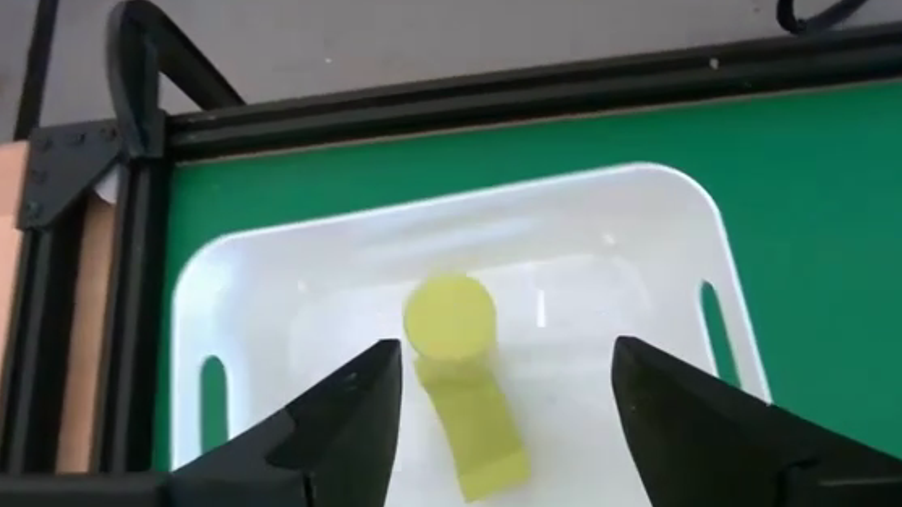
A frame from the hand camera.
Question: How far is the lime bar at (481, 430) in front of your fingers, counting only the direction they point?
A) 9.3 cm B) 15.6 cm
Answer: A

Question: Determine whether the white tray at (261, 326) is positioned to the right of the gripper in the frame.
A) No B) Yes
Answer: A

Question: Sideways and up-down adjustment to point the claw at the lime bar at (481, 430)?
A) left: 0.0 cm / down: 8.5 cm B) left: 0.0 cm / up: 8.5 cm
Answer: A

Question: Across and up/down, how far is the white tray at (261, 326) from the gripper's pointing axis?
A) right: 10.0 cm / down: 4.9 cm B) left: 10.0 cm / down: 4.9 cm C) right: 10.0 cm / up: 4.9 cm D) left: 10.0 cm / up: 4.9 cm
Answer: B

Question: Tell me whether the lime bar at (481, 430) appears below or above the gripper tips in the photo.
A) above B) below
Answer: B

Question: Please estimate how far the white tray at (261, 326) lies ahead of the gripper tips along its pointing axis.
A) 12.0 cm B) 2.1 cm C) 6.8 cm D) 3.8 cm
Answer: A

